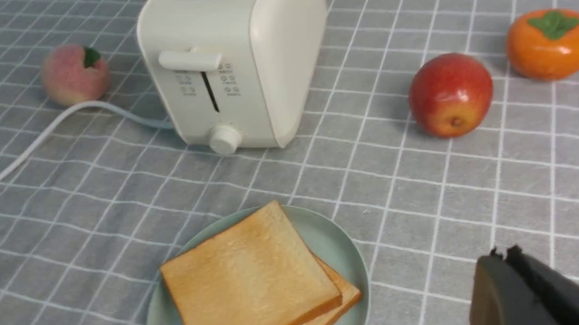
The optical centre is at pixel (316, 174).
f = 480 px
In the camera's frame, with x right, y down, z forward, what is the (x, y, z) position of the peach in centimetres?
(-28.9, -12.6, 57.7)
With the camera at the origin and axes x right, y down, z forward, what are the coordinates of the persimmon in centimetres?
(23.9, -14.1, 48.9)
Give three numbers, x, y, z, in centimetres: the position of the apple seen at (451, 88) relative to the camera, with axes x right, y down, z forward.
(12.6, -8.1, 44.9)
